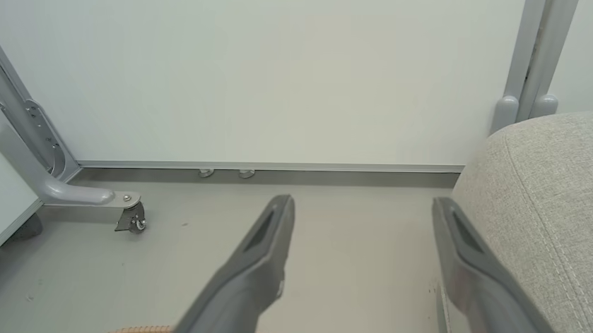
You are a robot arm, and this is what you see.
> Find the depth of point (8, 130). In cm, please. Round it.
I'd say 75 centimeters.
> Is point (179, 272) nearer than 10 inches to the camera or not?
Nope
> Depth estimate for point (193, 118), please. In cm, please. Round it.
79 centimeters, roughly.
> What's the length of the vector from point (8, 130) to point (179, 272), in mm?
About 433 millimeters apart.
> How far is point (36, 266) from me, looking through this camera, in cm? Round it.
79 centimeters, roughly.
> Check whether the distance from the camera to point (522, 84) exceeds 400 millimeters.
Yep
